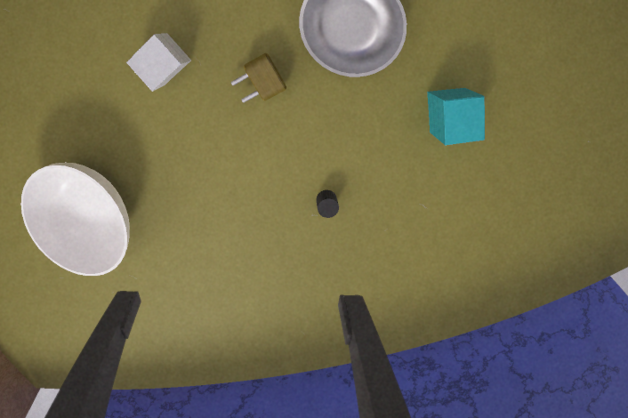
Q: Side of the cube at (158, 60) with respect to the end effector: left or right?
A: left
Q: Lining up with the block at (456, 116) — what's the left/right and up/down move for the gripper in millimeters? Count right and down as positive.
A: [180, -9]
Q: Is the gripper going to be short of the cap at (327, 204) even after moving 490 millimeters in the direction it points? Answer yes or no.
A: no
Q: What forward advance puts the fingertips level with the cube at (158, 60) in millimeters?
A: 229
Q: In which lateral direction, left or right, does the bowl at (353, 34) sit relative to the gripper?
A: right
Q: Is the plug at (262, 78) inside 100 millimeters of the manipulator's finger tips? Answer yes or no.
A: no
Q: how far to strafe and how far to raise or lower to aim at the surface at (476, 108)
(in millimeters) Use signs: + is right and down.
A: [200, -18]
